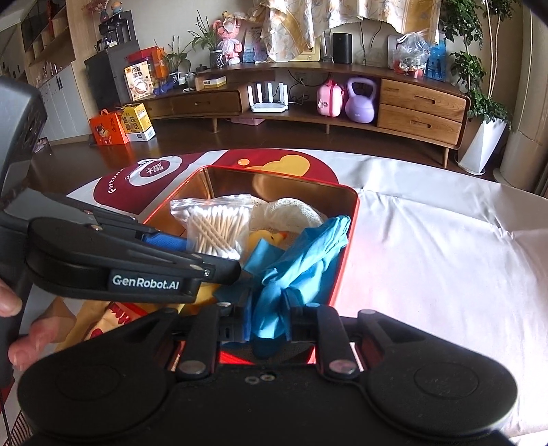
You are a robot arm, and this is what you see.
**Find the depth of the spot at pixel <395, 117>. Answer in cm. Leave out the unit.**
116

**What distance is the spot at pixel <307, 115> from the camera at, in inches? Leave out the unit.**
56

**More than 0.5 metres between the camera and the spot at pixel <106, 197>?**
No

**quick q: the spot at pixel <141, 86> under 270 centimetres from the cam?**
Yes

